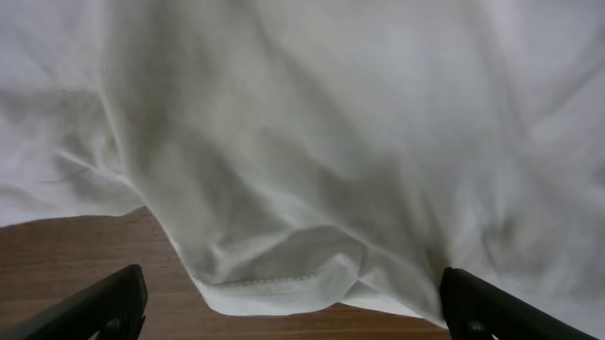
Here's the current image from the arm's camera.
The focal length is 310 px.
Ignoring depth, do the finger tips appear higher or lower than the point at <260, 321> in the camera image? higher
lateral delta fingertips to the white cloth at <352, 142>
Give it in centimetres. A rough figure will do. right 2 centimetres
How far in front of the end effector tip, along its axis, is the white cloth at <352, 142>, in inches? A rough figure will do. roughly 1 inch
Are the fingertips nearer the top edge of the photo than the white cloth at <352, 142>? no
